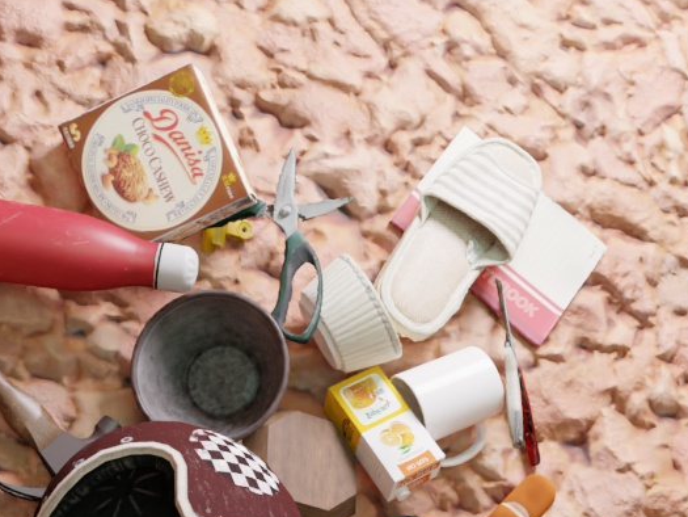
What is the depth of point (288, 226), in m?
1.140
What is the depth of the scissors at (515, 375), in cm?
120.6
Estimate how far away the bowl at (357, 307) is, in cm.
116.3
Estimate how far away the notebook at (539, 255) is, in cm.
129.4
